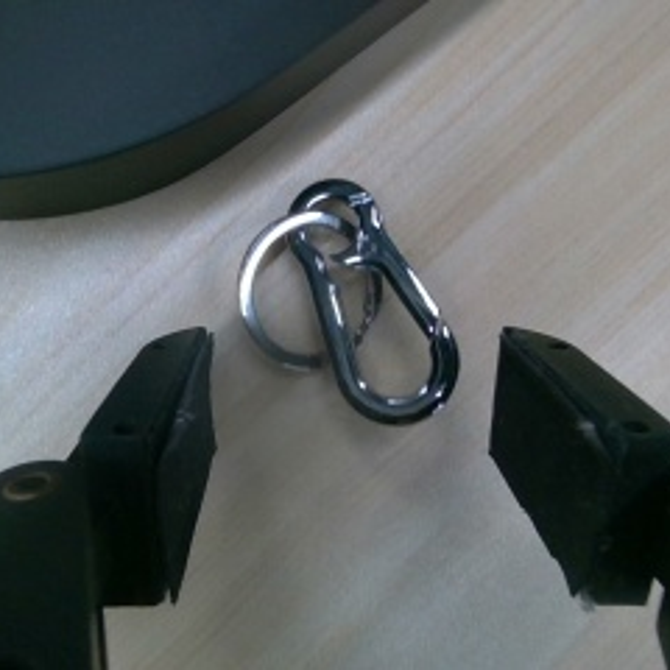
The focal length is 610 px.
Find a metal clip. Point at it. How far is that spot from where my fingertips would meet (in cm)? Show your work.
Where the fingertips would meet: pixel (347, 375), depth ~ 11.4 cm
Metal clip: pixel (372, 258), depth ~ 11.7 cm
Ahead = object depth - fingertip depth = 11.7 - 11.4 = 0.3 cm
Right of the fingertips ~ 0.5 cm
Down from the fingertips ~ -2.2 cm
Total distance = sqrt(ahead**2 + right**2 + down**2) = sqrt(0.3**2 + 0.5**2 + (-2.2)**2) = 2.3 cm
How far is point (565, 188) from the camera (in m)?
0.132
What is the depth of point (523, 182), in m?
0.130
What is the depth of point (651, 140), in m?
0.135
